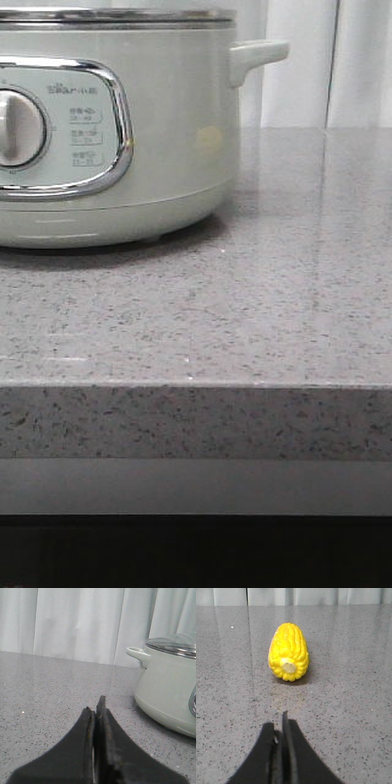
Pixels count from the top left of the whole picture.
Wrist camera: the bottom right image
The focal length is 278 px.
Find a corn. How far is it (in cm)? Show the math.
Pixel: (288, 651)
Opposite edges: (268, 652), (308, 652)
Size in the image = 308 − 268 = 40 px
Actual size ≈ 5.0 cm
Distance from the camera = focal length × actual size / size in the image = 278 × 5.0 / 40 = 34.8 cm
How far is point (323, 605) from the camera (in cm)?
74.3
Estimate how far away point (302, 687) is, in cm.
34.0
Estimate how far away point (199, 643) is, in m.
0.49
